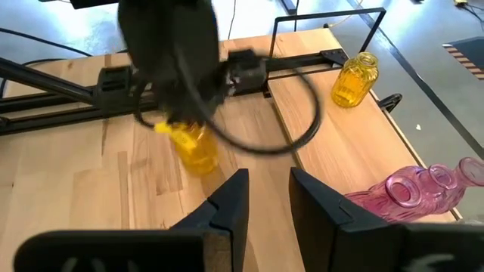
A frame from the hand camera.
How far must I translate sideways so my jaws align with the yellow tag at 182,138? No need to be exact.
Left 0.10 m
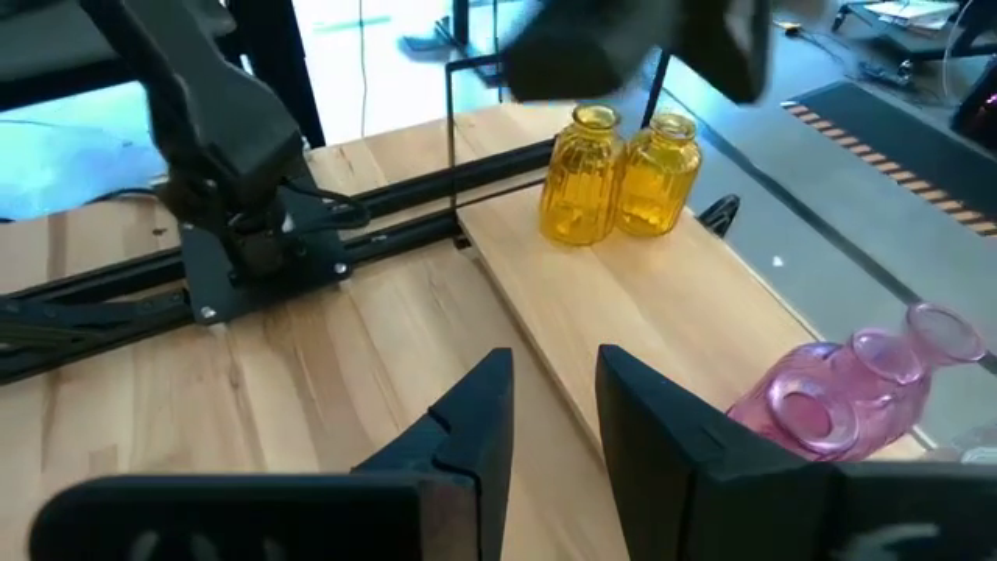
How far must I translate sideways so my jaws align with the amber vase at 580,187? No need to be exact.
Right 0.04 m
